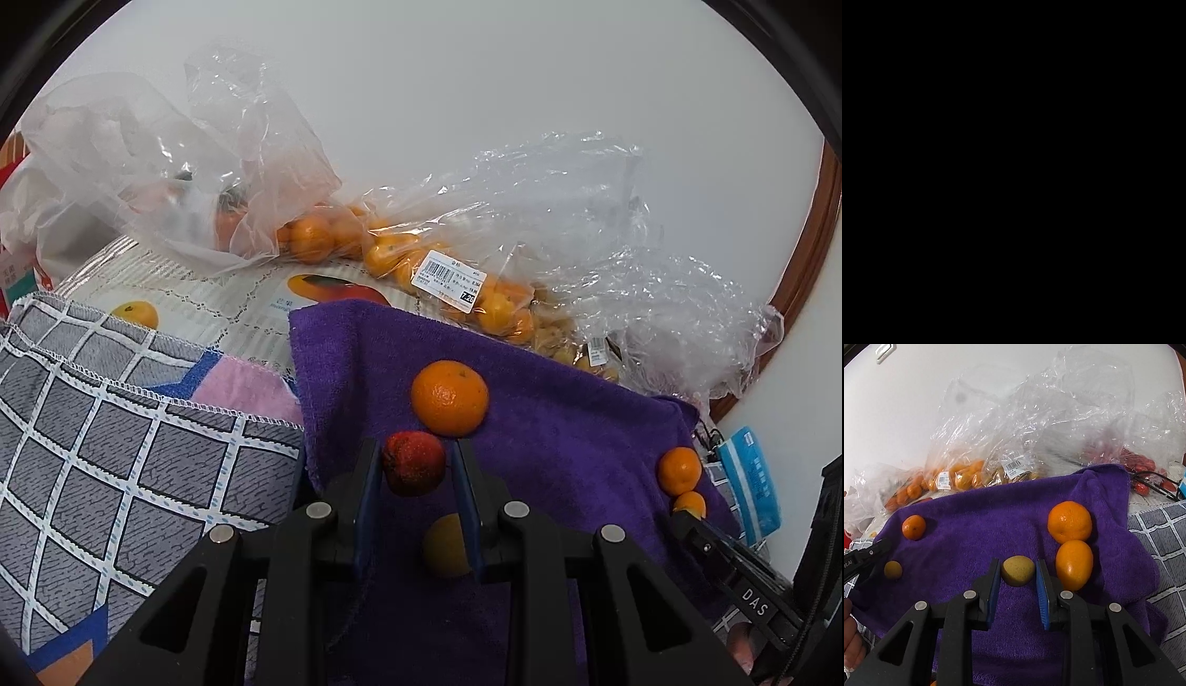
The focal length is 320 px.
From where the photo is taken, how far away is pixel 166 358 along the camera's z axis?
5.42 inches

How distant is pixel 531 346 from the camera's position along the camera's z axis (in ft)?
0.909

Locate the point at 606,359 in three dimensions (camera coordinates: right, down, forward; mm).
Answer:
(184, -8, 275)

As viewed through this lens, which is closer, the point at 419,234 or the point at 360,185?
the point at 419,234

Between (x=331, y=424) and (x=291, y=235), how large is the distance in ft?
0.625

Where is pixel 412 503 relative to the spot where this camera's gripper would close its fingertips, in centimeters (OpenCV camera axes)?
(-0.1, 2.6, 0.5)

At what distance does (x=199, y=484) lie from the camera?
0.345 feet

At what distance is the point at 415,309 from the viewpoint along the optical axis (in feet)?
0.860

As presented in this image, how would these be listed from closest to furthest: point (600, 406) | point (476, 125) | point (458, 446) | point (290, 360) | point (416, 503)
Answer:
point (458, 446) < point (416, 503) < point (290, 360) < point (600, 406) < point (476, 125)

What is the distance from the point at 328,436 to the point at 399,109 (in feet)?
1.019

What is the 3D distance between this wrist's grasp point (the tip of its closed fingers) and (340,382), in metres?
0.042

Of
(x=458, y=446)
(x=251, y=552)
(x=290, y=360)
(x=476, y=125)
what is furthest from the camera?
(x=476, y=125)

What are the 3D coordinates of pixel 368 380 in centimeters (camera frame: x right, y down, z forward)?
(-2.5, 0.7, 16.3)

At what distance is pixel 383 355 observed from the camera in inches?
6.75

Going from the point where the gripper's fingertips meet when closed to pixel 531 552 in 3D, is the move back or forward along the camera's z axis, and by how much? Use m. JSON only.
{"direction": "back", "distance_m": 0.070}

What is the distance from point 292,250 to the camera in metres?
0.243

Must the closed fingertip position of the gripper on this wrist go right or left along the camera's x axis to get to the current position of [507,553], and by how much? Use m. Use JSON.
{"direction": "right", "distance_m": 0.022}

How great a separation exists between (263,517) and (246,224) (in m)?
0.163

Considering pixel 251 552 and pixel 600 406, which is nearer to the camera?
pixel 251 552

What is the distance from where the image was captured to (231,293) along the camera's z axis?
194 millimetres

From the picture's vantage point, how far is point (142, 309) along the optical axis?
0.148m

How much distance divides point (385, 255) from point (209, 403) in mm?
192

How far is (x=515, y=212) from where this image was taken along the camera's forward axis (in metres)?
0.257

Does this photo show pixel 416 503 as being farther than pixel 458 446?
Yes

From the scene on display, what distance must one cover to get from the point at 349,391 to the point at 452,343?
0.073m

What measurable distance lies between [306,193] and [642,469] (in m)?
0.339

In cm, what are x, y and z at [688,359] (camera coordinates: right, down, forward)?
(28.7, -0.8, 25.3)
